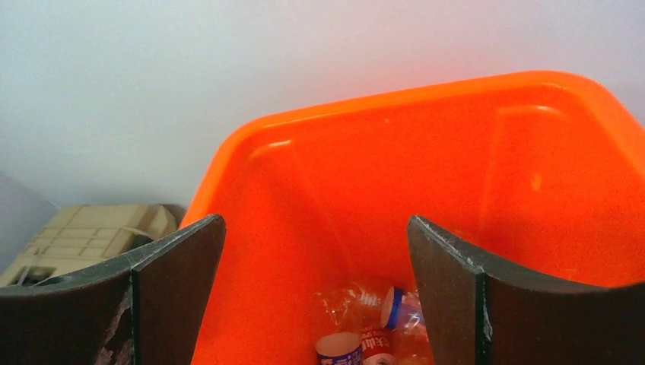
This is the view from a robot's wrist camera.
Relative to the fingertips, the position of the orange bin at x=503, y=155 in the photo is higher.
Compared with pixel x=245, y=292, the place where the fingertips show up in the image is higher.
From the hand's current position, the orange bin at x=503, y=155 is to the right.
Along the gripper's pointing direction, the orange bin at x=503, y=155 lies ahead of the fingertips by 12.5 centimeters.
